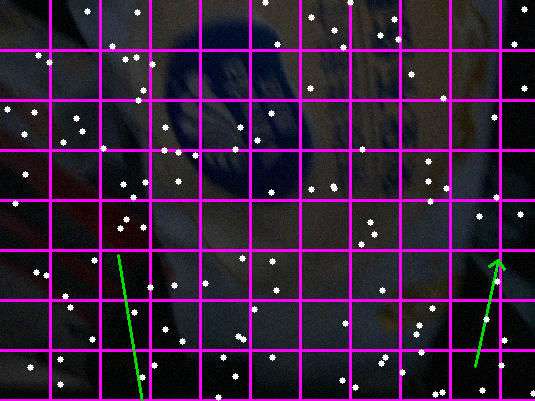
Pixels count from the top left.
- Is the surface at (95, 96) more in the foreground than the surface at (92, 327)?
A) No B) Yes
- B
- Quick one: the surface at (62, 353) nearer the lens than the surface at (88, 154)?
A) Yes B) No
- B
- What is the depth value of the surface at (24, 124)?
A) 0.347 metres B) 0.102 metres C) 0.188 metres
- A
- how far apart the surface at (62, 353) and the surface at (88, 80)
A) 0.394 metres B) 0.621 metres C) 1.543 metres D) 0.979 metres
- D
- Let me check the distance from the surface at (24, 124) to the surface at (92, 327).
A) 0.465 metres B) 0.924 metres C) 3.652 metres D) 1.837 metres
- B
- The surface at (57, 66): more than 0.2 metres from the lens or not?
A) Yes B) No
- A
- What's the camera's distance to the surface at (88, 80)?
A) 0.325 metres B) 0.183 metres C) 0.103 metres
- A
